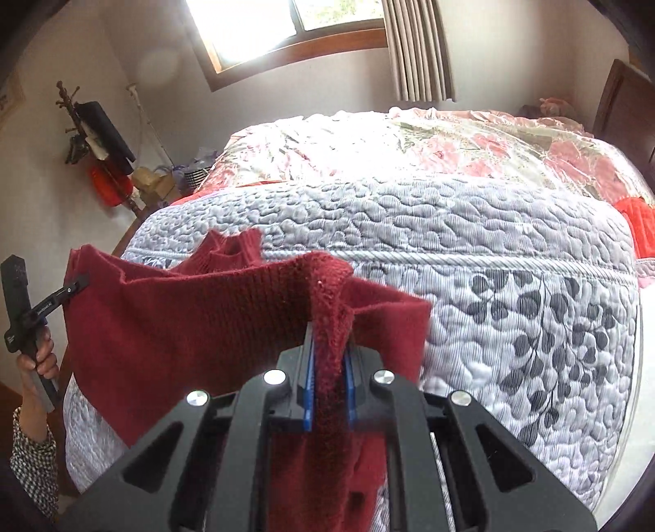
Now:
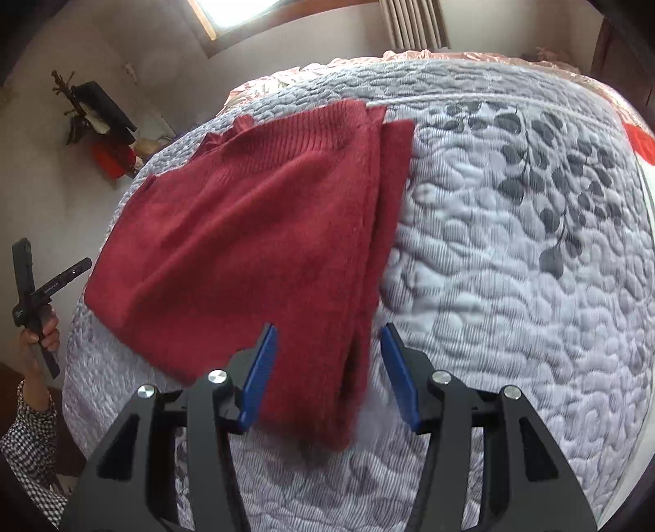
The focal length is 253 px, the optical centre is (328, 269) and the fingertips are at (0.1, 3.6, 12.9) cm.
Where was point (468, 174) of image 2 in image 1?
[478, 375]
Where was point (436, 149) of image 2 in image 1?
[454, 340]
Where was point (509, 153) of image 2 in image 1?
[521, 344]
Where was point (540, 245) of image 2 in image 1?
[523, 422]
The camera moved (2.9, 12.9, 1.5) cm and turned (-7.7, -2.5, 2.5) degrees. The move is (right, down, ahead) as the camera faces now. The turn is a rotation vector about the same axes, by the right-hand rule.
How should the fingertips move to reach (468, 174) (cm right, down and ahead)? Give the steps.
In image 1: (478, 375)
Lens distortion: too large to triangulate
Depth ~ 15.9 cm
Right of the camera ~ 10.5 cm
Down from the camera ~ -7.1 cm
From the fingertips = (right, down, depth) - fingertips = (10.5, -7.1, 15.9) - (0.1, 3.6, 12.9) = (10.4, -10.7, 3.0) cm
Between the fingers? no
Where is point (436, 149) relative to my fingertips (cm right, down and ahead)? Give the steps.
In image 1: (454, 340)
Lens distortion: too large to triangulate
Depth ~ 17.8 cm
Right of the camera ~ 8.9 cm
Down from the camera ~ -10.0 cm
From the fingertips = (right, down, depth) - fingertips = (8.9, -10.0, 17.8) - (0.1, 3.6, 12.9) = (8.8, -13.6, 4.9) cm
Between the fingers? no
